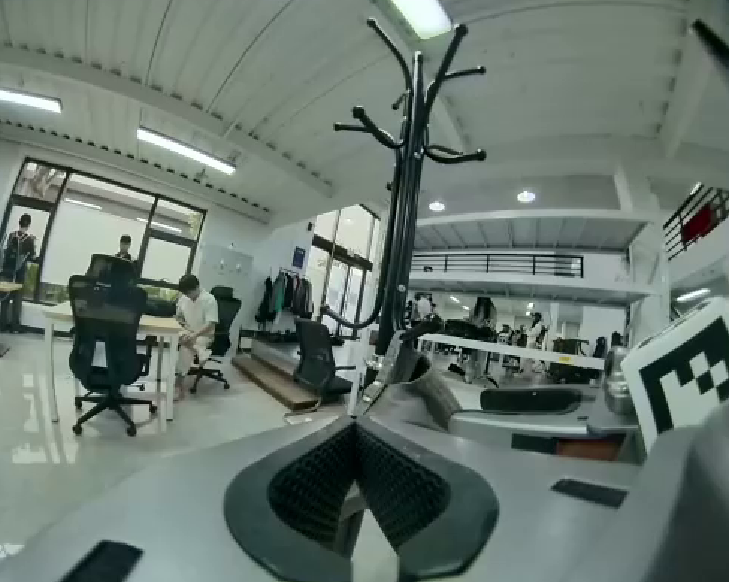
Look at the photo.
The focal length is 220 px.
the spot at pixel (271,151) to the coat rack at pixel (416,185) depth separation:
198 cm
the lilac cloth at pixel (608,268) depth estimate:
lilac cloth not visible
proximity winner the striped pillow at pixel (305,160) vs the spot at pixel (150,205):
can't see any striped pillow
